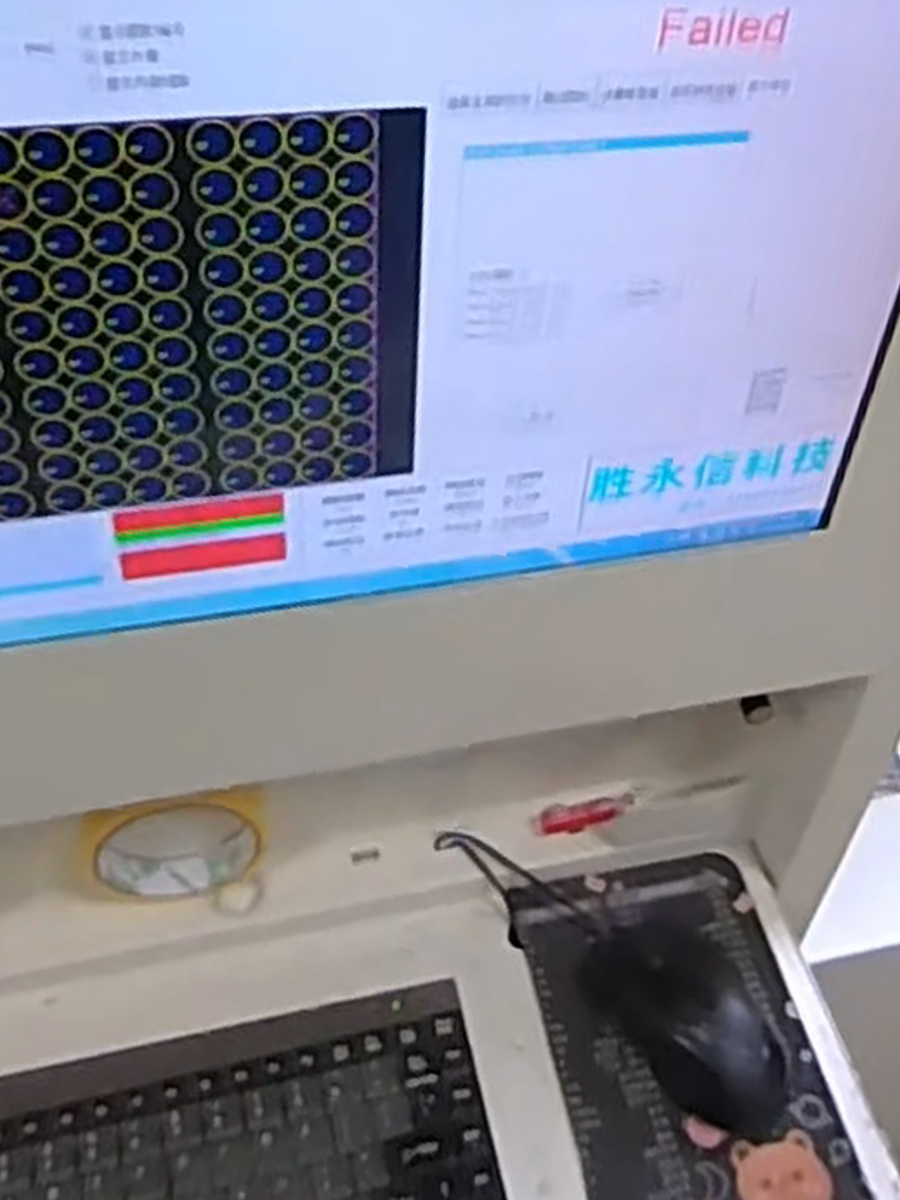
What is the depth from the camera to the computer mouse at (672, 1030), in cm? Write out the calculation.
Edges: (610, 923), (778, 1129)
True size parallel to the image plane ~ 13.4 cm
Size in the image = sqrt((778 - 610)**2 + (1129 - 923)**2) = 266 px
Focal length ~ 1220 px
Distance from the camera = focal length * true size / size in the image = 1220 * 13.4 / 266 = 61.5 cm
